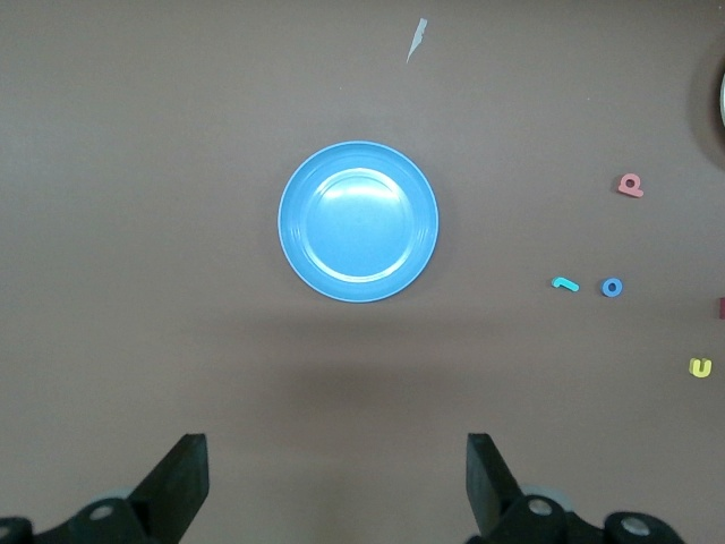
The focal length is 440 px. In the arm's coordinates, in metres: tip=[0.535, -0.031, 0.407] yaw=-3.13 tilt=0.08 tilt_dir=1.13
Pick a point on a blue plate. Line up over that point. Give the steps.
Blue plate: at (358, 210)
Spot straight below the gripper: (368, 275)
Gap right in the picture ≈ -0.011 m
Gap up in the picture ≈ 0.083 m
Picture right, in the arm's axes = (cos(yaw), sin(yaw)) = (cos(-3.13), sin(-3.13)) = (-1.000, -0.012)
Picture up, in the arm's axes = (-sin(yaw), cos(yaw)) = (0.012, -1.000)
Move = gap right × picture right + gap up × picture up = -0.011 × (-1.000, -0.012) + 0.083 × (0.012, -1.000) = (0.012, -0.083) m
Goal = tip + move = (0.535, -0.031) + (0.012, -0.083) = (0.547, -0.114) m
Distance to move = √(0.012² + (-0.083)²) = 0.084 m
Already lined up (within 0.02 m)? 0.084 ≥ 0.02, so no
